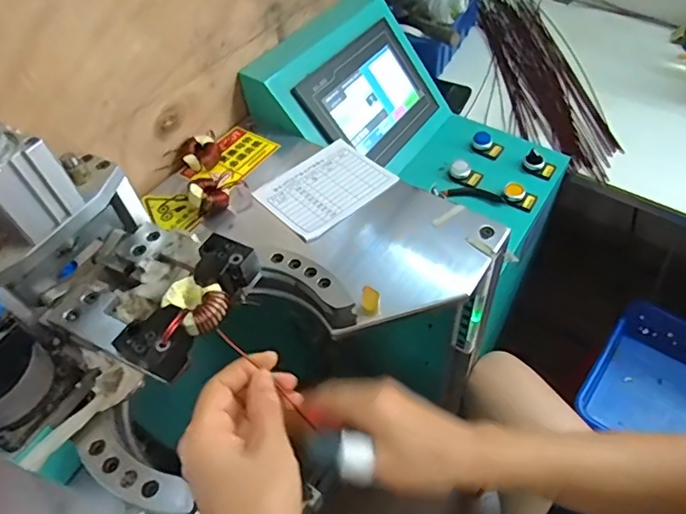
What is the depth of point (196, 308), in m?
0.325
